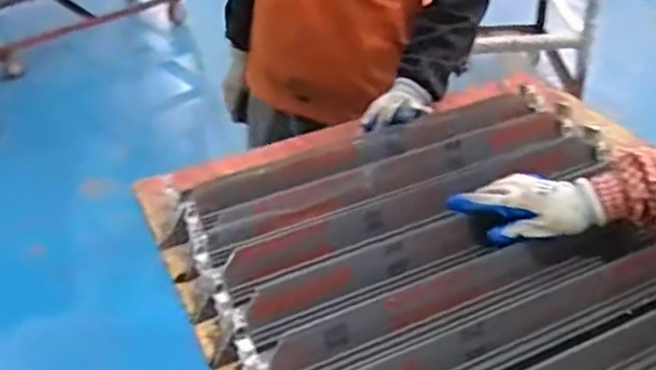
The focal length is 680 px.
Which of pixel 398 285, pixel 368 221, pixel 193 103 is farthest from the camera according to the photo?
pixel 193 103

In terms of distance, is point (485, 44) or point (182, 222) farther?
point (485, 44)

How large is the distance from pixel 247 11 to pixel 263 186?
0.512 metres

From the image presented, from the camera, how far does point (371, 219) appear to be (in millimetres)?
807

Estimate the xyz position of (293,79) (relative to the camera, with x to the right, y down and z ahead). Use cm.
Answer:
(-5.9, -18.2, 118.4)

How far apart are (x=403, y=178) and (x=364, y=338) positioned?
0.310 meters

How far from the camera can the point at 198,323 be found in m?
0.758

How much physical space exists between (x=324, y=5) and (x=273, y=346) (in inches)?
23.37

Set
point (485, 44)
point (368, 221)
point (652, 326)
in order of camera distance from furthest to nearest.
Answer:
1. point (485, 44)
2. point (368, 221)
3. point (652, 326)

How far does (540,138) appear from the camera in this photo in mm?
967

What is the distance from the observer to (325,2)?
3.480ft

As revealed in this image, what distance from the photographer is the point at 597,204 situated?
729 millimetres

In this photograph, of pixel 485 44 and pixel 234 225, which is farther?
pixel 485 44

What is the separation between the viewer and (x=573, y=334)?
661 millimetres

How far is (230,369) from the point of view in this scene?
0.694m

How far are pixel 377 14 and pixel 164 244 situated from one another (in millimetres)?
481

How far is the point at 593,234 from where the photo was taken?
30.94 inches

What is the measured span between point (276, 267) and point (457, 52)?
51.5cm

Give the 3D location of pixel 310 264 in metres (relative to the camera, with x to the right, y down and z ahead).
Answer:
(-0.020, 0.090, 0.768)

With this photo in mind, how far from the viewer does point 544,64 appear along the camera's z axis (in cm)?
266.0

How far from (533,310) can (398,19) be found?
0.557 meters

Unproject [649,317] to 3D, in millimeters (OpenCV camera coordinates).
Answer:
(313, 129, 653)

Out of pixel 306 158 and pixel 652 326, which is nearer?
pixel 652 326
